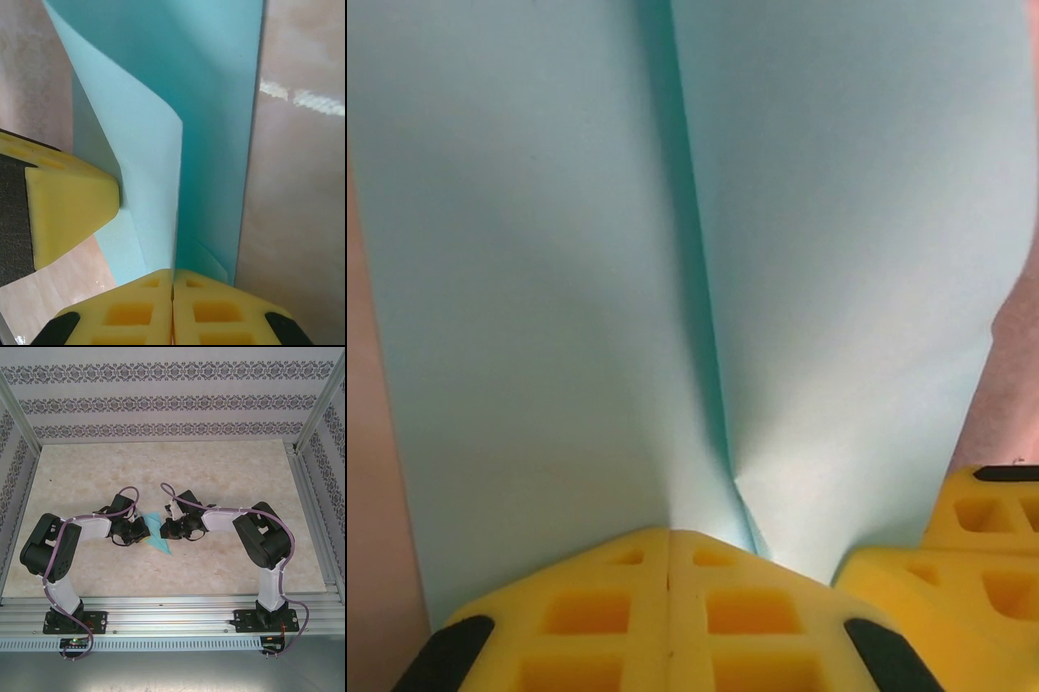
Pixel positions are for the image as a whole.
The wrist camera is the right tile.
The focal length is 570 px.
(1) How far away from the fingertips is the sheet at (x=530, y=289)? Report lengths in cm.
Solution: The sheet at (x=530, y=289) is 5.5 centimetres away.
